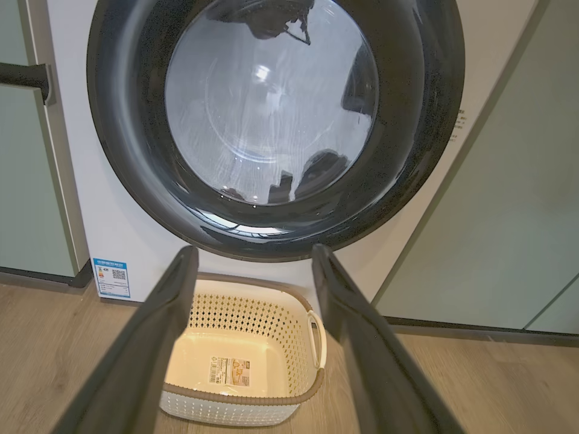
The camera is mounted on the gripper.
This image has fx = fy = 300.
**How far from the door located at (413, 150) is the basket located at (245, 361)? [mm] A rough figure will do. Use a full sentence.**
distance from the basket located at (245, 361) to the door located at (413, 150) is roughly 510 millimetres

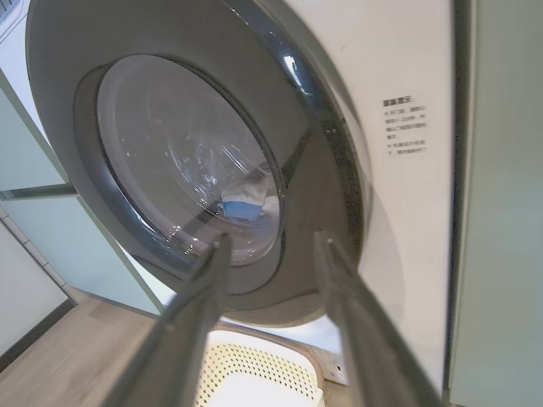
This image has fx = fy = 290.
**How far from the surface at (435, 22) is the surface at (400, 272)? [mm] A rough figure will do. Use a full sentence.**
distance from the surface at (400, 272) to the surface at (435, 22) is roughly 230 millimetres

